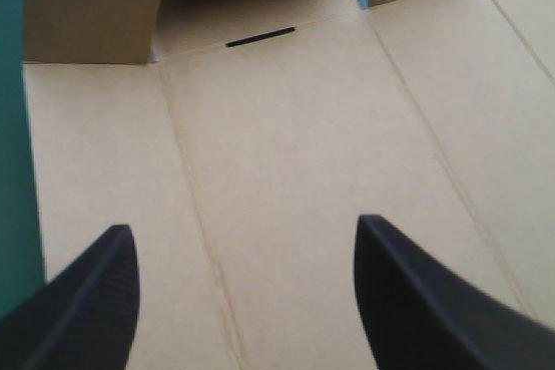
1. Tell me if the tool tip is pointed at the box at pixel (304, 140) with no more than 4.4 cm of miss.
A) Yes
B) No
B
2. How far ahead of the fingertips is the box at pixel (304, 140), measured along the gripper's pointing direction?
A) 23.4 cm
B) 12.1 cm
A
